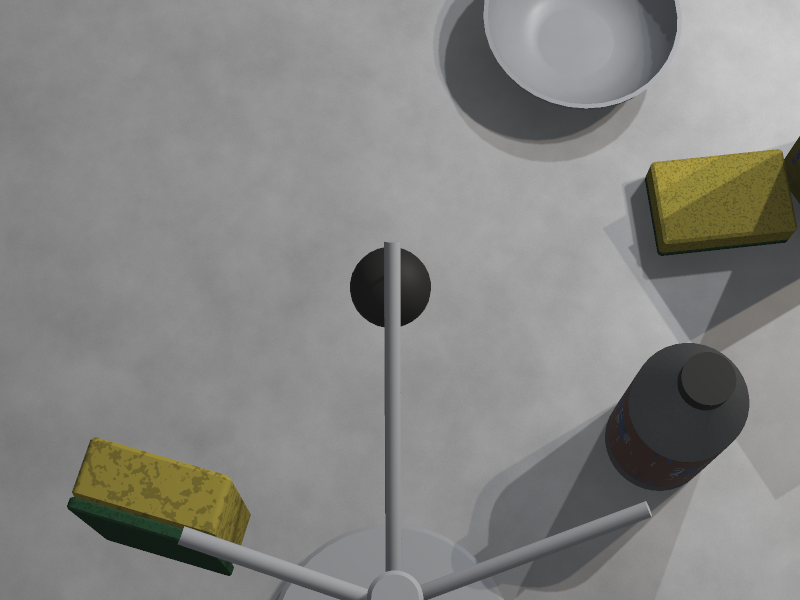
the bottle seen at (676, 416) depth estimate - 34.5 inches
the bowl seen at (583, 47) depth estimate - 42.8 inches
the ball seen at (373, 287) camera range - 29.4 inches
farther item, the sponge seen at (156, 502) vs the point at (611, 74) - the point at (611, 74)
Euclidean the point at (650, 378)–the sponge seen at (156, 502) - 12.2 inches
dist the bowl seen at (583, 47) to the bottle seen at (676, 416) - 12.7 inches
